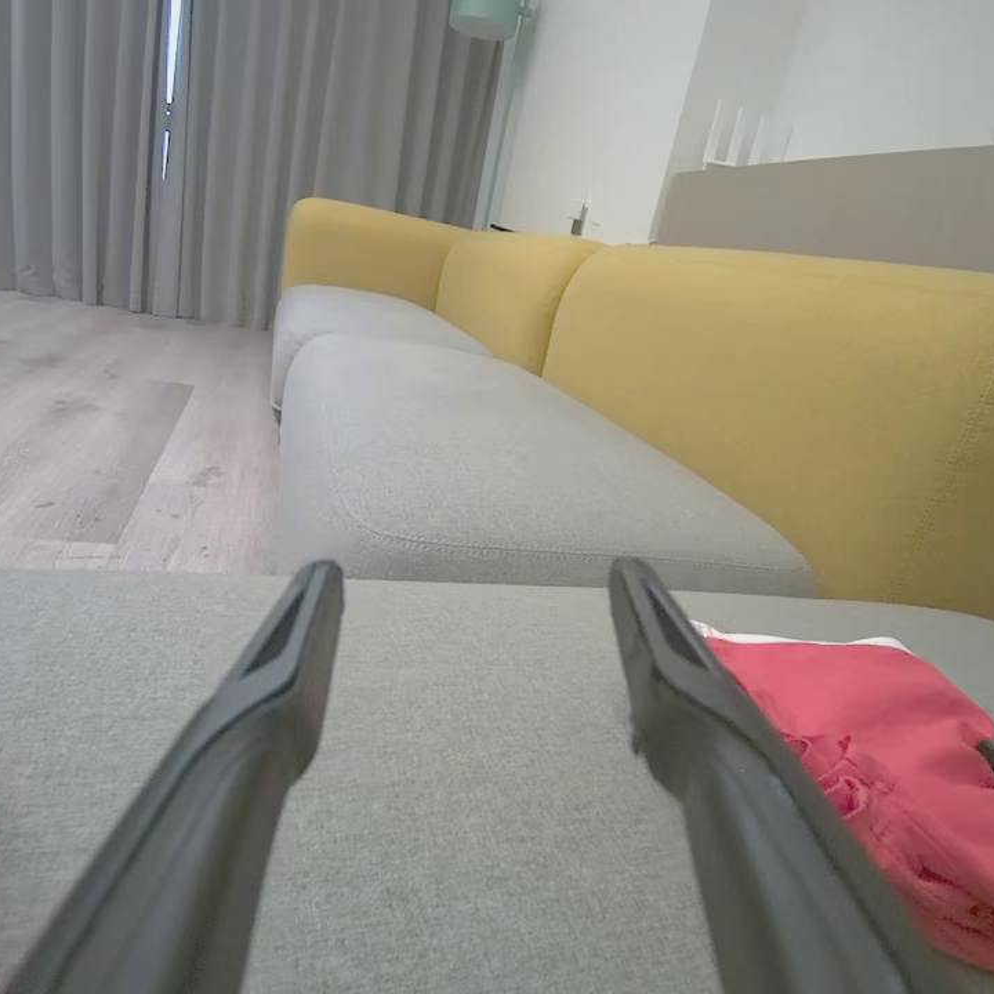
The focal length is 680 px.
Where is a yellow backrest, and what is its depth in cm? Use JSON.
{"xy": [909, 405], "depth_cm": 72.8}
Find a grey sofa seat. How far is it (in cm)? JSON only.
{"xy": [461, 478], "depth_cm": 69.9}
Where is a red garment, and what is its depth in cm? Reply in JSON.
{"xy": [989, 867], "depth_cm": 21.0}
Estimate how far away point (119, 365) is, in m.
2.244
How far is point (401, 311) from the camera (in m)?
2.178
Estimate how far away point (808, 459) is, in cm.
84.7
